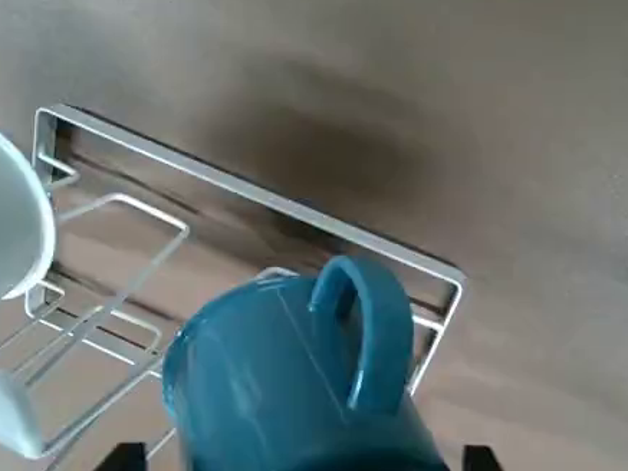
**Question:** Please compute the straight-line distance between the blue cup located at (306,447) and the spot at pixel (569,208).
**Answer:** My estimate is 16.9cm.

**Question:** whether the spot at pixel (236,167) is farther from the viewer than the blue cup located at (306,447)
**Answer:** Yes.

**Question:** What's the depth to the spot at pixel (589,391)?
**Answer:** I'd estimate 25.6cm.

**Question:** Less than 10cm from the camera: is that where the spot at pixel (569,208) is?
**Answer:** No.

